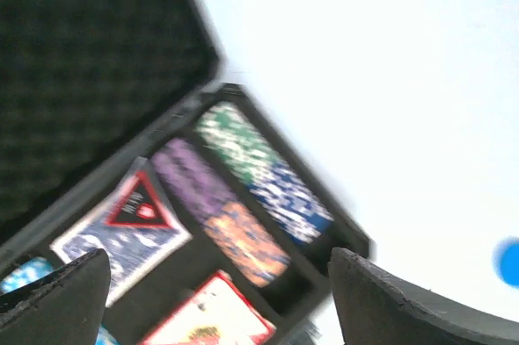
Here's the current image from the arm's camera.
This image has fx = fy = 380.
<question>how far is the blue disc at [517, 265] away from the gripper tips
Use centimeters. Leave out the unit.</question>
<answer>42.4</answer>
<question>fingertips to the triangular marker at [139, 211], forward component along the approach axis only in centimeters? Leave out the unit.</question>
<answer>11.6</answer>
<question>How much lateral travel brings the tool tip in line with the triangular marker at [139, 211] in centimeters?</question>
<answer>left by 6.6</answer>
